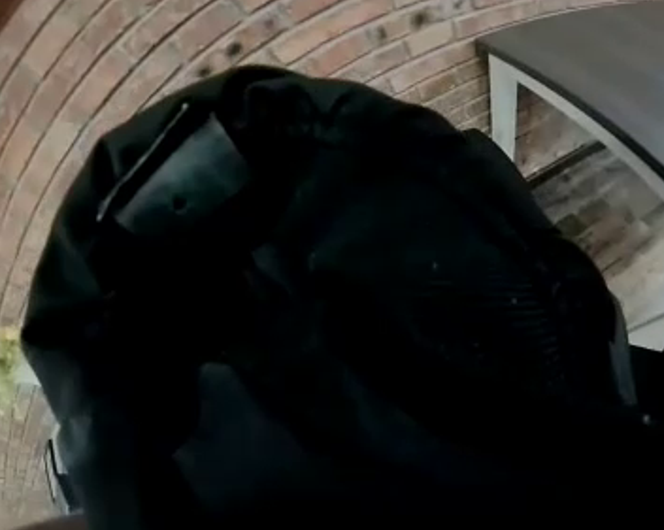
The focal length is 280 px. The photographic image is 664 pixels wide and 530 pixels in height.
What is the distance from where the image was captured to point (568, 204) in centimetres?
92.6

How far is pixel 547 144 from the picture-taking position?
33.75 inches

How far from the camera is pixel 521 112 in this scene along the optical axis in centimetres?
72.6

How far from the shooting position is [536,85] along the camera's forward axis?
1.492 feet

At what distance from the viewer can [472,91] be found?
65.8cm

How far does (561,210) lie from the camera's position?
0.934m

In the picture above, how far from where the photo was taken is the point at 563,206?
0.935m

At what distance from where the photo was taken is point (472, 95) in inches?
26.23
